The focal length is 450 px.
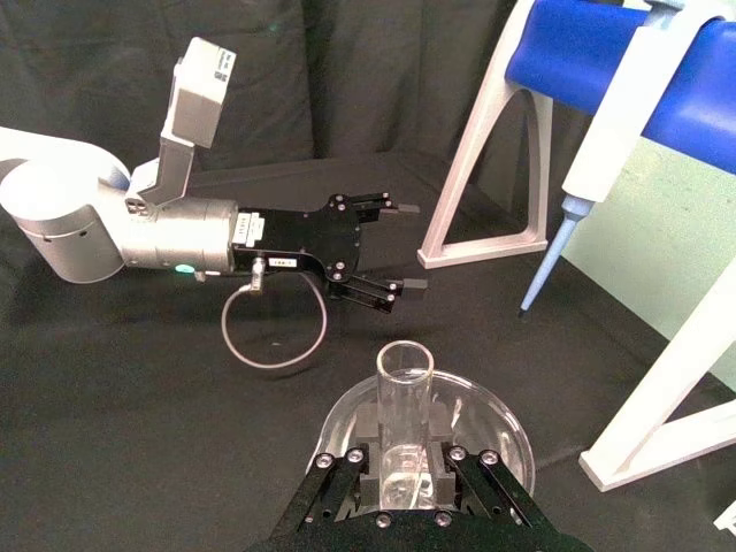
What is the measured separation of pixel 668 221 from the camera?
721mm

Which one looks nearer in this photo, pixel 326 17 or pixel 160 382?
pixel 160 382

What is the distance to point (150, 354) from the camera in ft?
1.327

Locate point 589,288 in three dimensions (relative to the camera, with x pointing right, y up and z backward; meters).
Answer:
(0.247, -0.012, -0.502)

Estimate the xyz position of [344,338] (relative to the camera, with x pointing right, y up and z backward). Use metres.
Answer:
(-0.022, -0.058, -0.428)

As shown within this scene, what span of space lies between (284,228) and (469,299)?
22.7 cm

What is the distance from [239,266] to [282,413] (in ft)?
0.397

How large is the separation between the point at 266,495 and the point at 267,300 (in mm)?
207

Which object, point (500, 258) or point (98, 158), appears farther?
point (500, 258)

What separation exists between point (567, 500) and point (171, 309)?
0.385m

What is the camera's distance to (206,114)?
23.8 centimetres

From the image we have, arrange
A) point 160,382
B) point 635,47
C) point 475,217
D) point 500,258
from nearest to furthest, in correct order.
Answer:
1. point 635,47
2. point 160,382
3. point 500,258
4. point 475,217

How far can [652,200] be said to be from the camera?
0.738 m

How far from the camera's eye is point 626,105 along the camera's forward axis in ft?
0.897

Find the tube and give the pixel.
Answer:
(403, 380)

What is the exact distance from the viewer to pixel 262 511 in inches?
11.67

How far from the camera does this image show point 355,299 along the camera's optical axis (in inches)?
13.85

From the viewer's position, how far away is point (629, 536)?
0.291 meters
